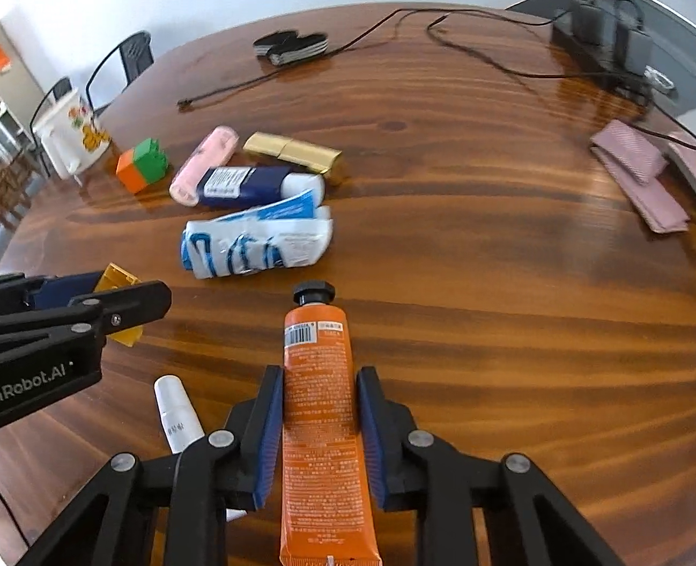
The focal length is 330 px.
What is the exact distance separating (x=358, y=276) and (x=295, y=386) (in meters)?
0.081

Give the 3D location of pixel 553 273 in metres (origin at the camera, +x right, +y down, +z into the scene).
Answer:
(0.118, -0.006, 0.163)

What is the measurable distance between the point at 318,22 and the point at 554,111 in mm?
436

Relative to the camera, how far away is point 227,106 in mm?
312

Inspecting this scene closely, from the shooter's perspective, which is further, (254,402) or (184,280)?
(184,280)

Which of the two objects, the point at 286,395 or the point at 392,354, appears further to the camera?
the point at 392,354

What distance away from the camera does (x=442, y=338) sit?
155 mm

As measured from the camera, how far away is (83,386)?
7.0cm

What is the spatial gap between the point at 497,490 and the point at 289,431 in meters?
0.071

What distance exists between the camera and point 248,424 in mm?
83

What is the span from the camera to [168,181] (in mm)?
256

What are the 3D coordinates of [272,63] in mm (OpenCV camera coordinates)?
(-94, -295, 362)

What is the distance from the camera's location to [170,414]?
133mm

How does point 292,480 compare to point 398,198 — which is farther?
point 398,198

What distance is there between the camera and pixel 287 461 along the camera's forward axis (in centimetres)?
10.0

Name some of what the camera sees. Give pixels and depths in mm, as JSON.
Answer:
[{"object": "orange tube", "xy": [323, 409], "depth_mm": 107}, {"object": "small white bottle", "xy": [177, 414], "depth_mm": 133}]

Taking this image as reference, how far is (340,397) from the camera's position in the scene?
0.362ft

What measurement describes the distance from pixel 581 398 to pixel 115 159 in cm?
49.0
